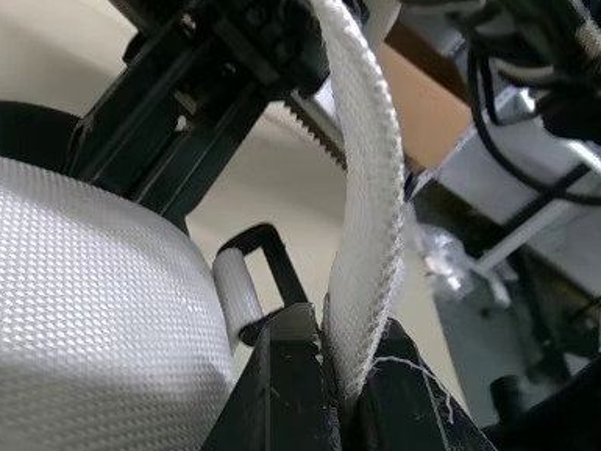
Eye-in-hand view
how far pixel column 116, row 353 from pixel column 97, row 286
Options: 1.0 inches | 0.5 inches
0.5 inches
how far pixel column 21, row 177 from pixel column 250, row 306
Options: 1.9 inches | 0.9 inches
1.9 inches
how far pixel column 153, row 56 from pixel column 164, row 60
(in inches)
0.1 inches
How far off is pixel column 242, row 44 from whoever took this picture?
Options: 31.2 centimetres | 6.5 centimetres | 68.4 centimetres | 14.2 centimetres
14.2 centimetres
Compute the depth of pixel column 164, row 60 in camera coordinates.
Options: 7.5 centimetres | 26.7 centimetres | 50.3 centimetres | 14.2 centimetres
14.2 centimetres
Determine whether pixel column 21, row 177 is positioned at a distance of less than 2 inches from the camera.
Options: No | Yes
No
